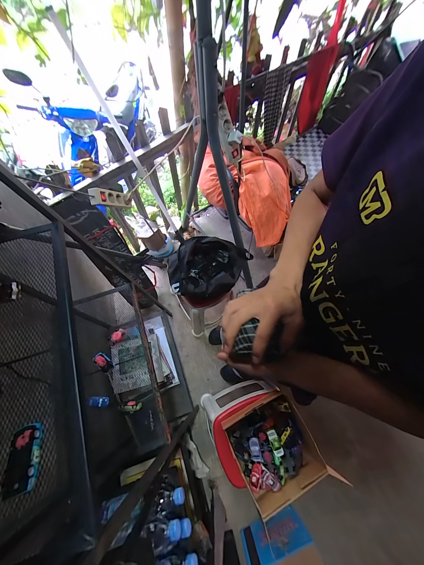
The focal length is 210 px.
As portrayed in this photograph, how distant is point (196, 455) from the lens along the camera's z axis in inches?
39.75

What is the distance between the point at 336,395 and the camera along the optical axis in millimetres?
314

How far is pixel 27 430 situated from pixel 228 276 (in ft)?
2.315

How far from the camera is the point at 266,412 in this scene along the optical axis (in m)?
0.785

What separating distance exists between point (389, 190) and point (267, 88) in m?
1.465

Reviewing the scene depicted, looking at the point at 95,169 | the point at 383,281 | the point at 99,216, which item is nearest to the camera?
the point at 383,281

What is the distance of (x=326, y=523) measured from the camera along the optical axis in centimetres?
94.7

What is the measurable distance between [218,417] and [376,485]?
0.942 m

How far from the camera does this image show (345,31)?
4.497 feet

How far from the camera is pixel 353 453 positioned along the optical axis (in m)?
1.092

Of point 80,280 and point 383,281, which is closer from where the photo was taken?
point 383,281

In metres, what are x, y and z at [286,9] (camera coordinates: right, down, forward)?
(0.396, -1.445, 1.104)

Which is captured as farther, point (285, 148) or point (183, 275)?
point (285, 148)

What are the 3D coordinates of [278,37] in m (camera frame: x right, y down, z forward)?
(0.387, -1.429, 1.216)

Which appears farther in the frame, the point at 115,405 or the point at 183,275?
the point at 115,405

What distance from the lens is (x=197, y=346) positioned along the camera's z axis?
52.27 inches

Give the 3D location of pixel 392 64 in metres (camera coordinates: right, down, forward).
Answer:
(1.362, -1.653, 1.576)

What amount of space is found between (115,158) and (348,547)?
6.704ft

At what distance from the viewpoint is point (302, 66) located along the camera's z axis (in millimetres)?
1335

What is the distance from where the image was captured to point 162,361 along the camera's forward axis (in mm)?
1026

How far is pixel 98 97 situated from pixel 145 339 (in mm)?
906

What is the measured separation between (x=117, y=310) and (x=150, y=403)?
0.598 m

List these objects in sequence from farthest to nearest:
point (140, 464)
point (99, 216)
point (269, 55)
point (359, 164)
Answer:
point (269, 55), point (99, 216), point (140, 464), point (359, 164)
